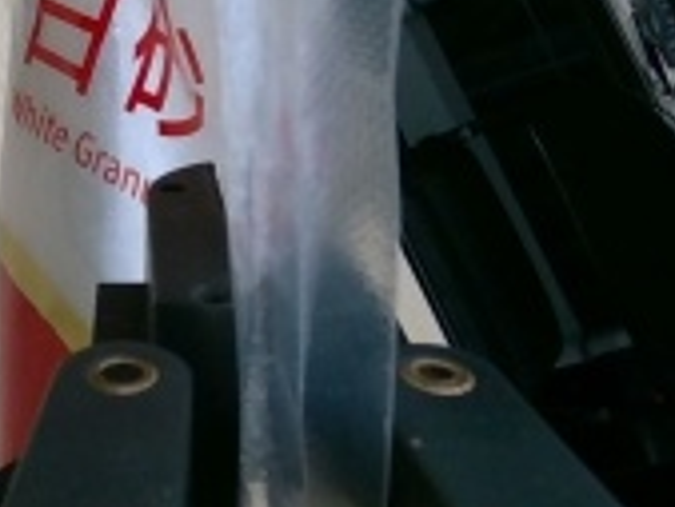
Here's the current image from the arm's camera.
- Looking at this photo, what's the depth of the bag @ (189, 5)?
[1] 0.06 metres
[2] 0.11 metres
[3] 0.08 metres
- [2]
- Could you estimate how far pixel (561, 9) is from the camera?
[1] 1.64 metres
[2] 2.34 metres
- [1]
- Range to pixel (321, 489)?
[1] 0.08 metres
[2] 0.05 metres
- [1]
- depth from camera for pixel (173, 61)
[1] 0.19 metres
[2] 0.12 metres
- [2]
- Which of these is closer to the viewer: pixel (13, 169) or pixel (293, 113)?
[1] pixel (293, 113)
[2] pixel (13, 169)
- [1]
- distance camera pixel (29, 45)
[1] 0.04 metres
[2] 0.24 metres
[3] 0.08 metres
[4] 0.14 metres
- [4]
